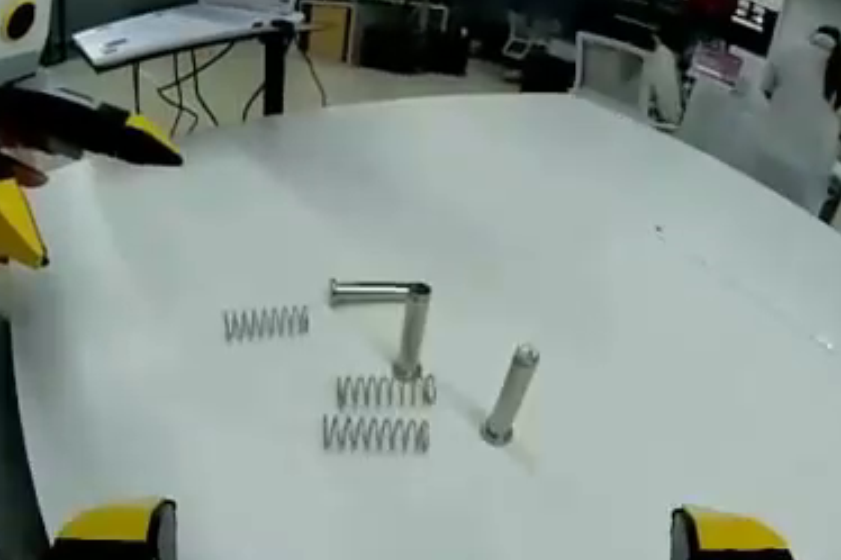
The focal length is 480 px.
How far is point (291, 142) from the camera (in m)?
0.55
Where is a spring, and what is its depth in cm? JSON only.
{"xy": [342, 432], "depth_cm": 23.2}
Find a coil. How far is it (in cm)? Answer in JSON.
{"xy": [358, 392], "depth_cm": 25.5}
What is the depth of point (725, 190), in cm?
69.9
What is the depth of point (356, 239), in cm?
38.1
